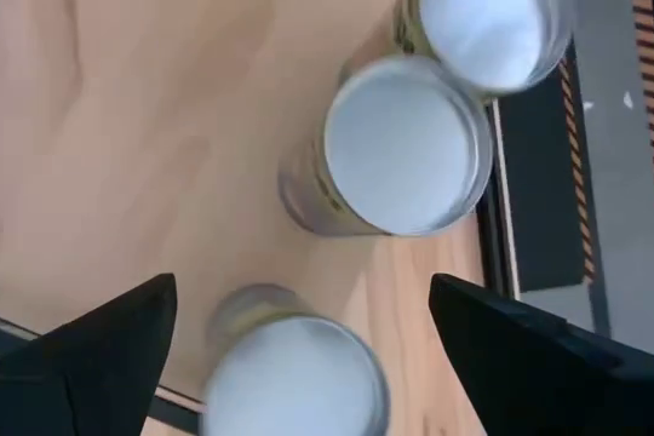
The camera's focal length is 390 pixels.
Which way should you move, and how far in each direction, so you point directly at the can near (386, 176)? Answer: 3.4 cm to the right; 1.8 cm up.
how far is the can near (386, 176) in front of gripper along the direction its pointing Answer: Roughly 5.5 cm.
